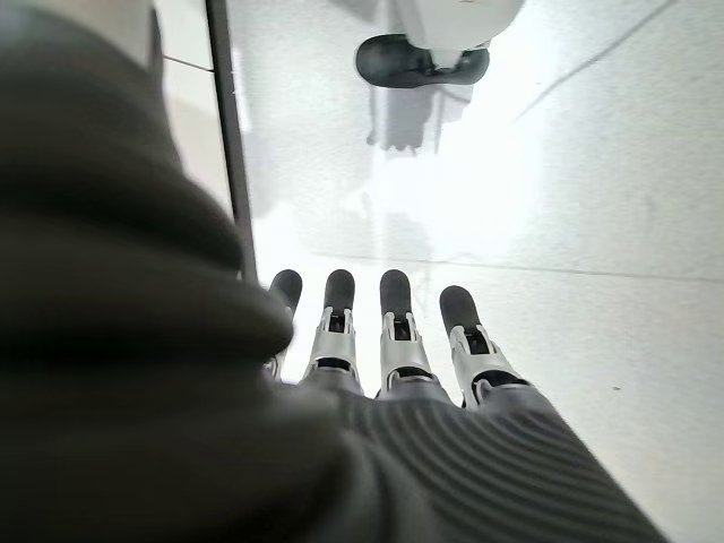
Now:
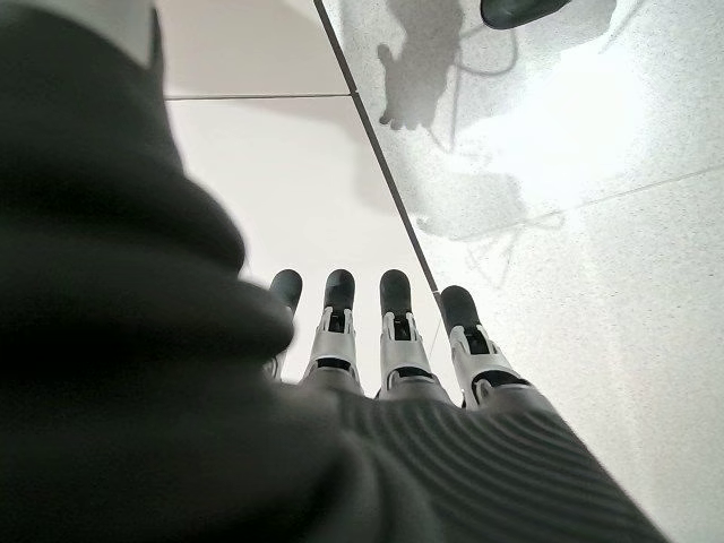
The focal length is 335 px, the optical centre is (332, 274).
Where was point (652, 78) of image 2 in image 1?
[464, 184]
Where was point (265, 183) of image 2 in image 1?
hidden
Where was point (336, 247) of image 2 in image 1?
hidden
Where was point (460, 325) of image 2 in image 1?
on the gripper
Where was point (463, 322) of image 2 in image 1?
on the gripper
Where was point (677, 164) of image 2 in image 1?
[463, 259]
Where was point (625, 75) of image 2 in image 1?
[447, 173]
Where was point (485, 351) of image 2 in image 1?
on the gripper
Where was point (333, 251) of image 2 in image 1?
hidden
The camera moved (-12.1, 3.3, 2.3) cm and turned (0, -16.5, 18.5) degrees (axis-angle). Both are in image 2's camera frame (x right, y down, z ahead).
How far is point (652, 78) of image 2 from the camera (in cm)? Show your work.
In image 1: (464, 184)
Lens distortion: too large to triangulate
Depth ≈ 40.6 cm
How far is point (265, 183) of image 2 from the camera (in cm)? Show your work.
In image 1: hidden, so can't triangulate
Depth ≈ 31.1 cm
